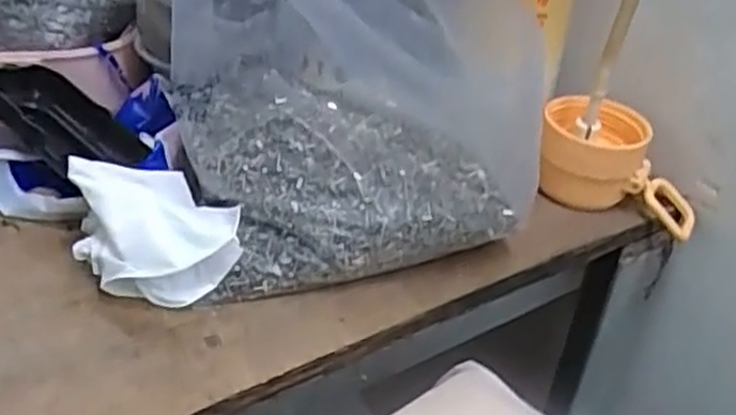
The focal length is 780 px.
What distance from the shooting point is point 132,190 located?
39.7 cm

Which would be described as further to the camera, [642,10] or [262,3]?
[642,10]

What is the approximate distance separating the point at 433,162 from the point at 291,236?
3.45 inches

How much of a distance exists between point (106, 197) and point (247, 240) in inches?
2.86

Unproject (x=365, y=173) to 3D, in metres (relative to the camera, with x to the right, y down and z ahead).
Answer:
(-0.001, -0.017, 0.397)

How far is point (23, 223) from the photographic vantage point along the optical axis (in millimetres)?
437

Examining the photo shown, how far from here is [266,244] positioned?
39.5 cm

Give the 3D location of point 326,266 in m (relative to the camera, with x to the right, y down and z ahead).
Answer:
(-0.021, 0.030, 0.389)

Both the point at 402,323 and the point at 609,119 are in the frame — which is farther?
the point at 609,119

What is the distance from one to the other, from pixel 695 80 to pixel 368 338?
266 millimetres

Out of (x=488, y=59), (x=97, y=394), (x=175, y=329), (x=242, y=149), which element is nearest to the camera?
(x=97, y=394)

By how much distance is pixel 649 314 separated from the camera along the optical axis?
52.5 centimetres

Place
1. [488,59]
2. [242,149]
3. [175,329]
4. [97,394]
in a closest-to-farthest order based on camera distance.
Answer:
1. [97,394]
2. [175,329]
3. [242,149]
4. [488,59]

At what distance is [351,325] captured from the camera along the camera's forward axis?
1.257 feet

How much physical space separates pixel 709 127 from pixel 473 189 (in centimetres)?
17.1

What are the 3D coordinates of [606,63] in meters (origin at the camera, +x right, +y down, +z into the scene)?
(0.140, -0.085, 0.459)

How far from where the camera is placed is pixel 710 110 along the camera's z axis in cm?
47.7

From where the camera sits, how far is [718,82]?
471 millimetres

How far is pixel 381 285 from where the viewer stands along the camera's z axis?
0.410 metres

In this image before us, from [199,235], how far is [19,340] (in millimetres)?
94

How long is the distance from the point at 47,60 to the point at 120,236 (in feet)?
0.569

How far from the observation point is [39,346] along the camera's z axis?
359 millimetres

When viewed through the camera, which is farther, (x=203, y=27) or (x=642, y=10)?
(x=642, y=10)
